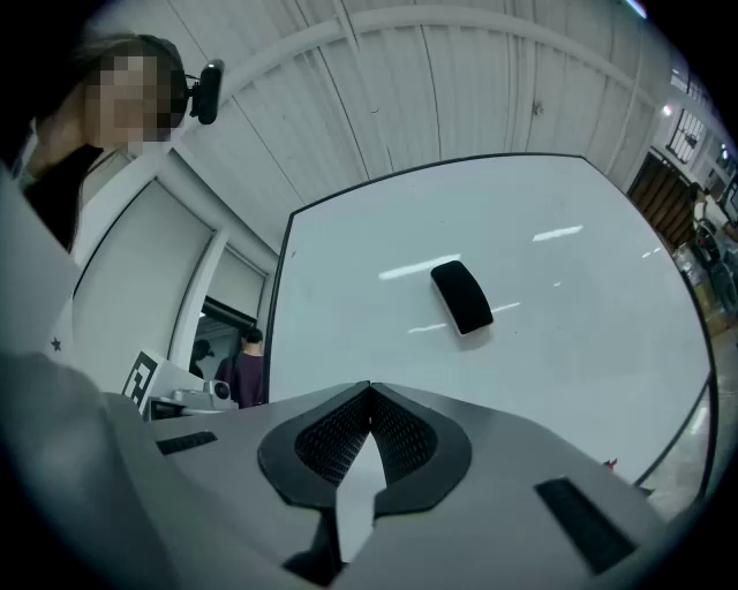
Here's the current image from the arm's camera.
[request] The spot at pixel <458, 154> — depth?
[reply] Around 125.4cm
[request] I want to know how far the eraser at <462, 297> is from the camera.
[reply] Around 22.8cm
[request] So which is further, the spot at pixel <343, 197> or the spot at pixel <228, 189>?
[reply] The spot at pixel <228, 189>
